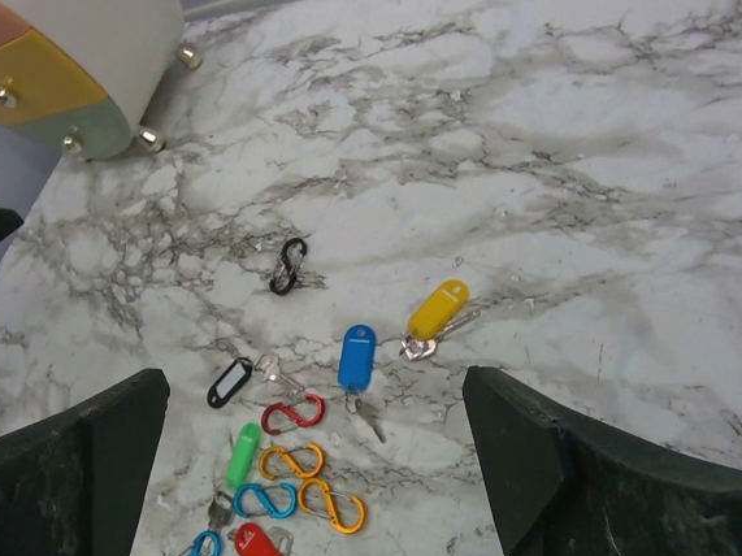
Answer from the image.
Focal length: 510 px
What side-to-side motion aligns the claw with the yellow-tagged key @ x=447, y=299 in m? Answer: 0.080 meters to the right
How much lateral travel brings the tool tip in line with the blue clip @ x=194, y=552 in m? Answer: 0.094 meters to the left
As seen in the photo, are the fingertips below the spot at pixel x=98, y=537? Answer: No
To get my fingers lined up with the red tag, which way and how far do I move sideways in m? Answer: 0.047 meters to the left
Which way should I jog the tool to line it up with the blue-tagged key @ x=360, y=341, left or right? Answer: Right
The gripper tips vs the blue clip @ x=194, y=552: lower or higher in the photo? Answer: Higher
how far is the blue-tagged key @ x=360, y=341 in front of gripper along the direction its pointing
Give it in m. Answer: 0.130 meters
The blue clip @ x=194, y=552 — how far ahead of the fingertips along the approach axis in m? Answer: 0.018 meters
